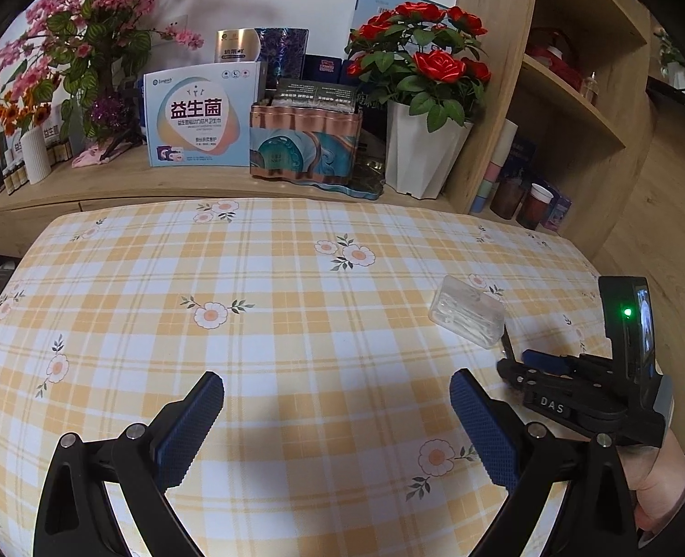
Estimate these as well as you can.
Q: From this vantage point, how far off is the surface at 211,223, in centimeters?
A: 32.7 cm
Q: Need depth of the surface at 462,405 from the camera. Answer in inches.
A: 3.8 in
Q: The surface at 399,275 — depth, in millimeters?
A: 313 mm
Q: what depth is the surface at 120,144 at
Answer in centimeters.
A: 57.7 cm
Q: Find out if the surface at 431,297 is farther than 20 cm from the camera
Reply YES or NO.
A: YES
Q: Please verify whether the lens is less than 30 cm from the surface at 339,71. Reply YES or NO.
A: NO
